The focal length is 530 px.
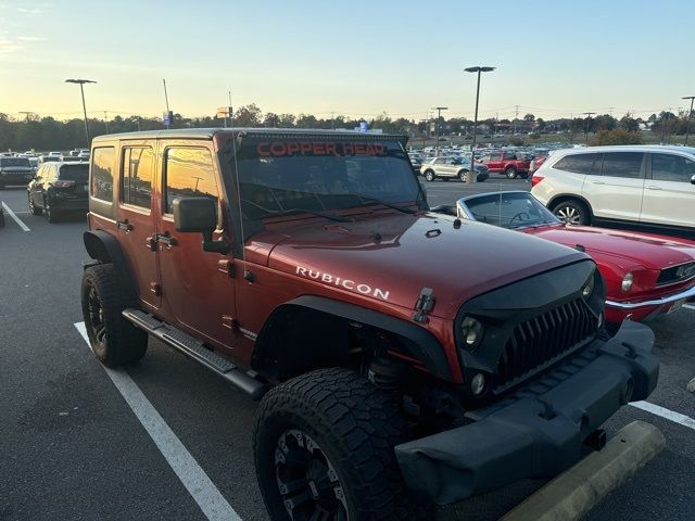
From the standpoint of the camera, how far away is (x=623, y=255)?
482 centimetres

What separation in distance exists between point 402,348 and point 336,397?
378mm

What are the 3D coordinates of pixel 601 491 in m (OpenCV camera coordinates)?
(1.14, 1.04, 2.39)

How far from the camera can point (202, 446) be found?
3.46 m

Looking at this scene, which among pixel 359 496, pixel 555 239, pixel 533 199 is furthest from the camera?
pixel 533 199

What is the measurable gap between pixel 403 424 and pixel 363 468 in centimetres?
26

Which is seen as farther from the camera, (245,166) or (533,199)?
(533,199)

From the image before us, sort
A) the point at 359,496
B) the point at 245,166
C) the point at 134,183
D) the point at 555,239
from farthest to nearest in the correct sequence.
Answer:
the point at 555,239
the point at 134,183
the point at 245,166
the point at 359,496

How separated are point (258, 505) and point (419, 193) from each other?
2.41m

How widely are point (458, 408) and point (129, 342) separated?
3212 millimetres

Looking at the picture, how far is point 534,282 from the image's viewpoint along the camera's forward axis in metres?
2.46

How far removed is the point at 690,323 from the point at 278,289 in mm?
4932

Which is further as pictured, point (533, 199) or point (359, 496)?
point (533, 199)

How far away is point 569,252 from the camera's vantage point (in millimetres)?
2836

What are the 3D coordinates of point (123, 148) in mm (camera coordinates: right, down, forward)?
(-1819, -912, 4301)

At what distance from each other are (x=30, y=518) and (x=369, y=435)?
79.3 inches

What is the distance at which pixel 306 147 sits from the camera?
135 inches

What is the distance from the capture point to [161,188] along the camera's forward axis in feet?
12.2

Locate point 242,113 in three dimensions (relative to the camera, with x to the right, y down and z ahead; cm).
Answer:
(-233, -327, 1177)

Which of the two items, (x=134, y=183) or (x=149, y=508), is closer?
(x=149, y=508)

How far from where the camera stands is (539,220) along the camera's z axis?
6.15m

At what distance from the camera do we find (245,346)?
312 cm

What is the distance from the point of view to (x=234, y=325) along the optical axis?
10.4ft
